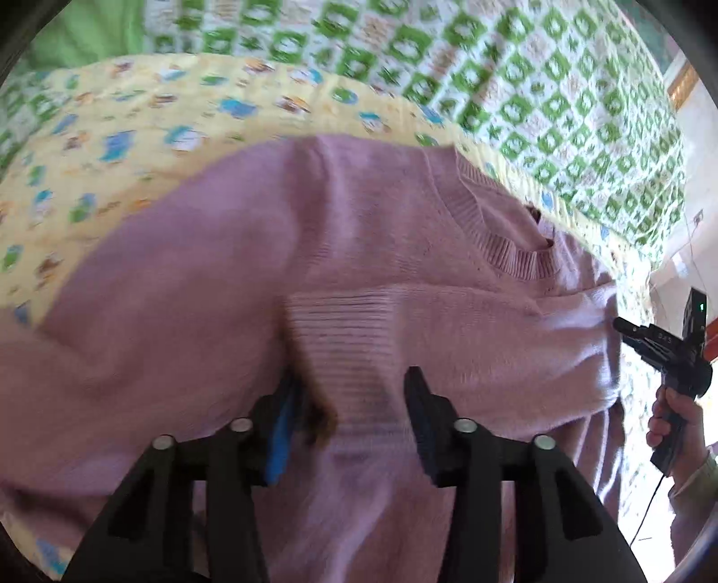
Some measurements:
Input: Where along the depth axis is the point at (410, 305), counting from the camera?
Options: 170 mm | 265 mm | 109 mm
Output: 170 mm
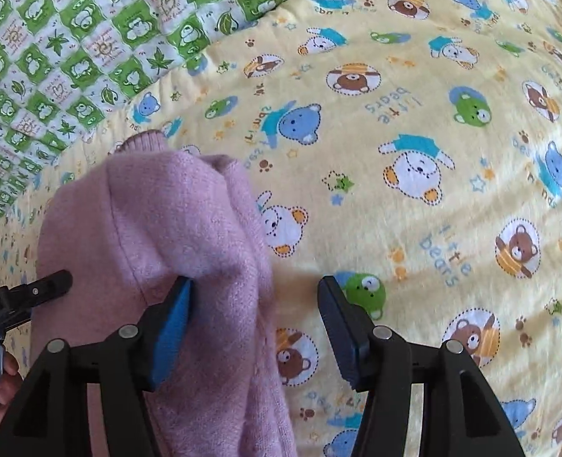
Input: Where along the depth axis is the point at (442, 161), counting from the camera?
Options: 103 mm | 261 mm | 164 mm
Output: 103 mm
